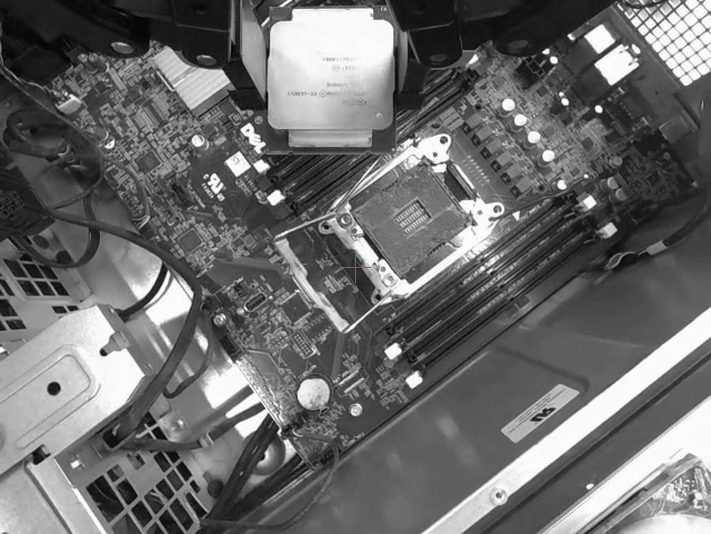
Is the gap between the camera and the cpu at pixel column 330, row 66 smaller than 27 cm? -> yes
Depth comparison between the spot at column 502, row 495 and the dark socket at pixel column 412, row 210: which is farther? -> the dark socket at pixel column 412, row 210
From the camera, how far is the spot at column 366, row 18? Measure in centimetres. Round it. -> 15 cm
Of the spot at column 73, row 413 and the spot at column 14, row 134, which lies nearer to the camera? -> the spot at column 73, row 413
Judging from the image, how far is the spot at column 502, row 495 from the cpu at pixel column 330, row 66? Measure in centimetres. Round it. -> 14 cm
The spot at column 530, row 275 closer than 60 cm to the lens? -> yes
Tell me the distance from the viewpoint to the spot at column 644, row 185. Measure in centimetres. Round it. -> 28 cm
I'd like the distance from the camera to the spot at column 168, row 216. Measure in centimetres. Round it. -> 28 cm
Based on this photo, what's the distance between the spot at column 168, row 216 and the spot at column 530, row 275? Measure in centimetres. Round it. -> 23 cm
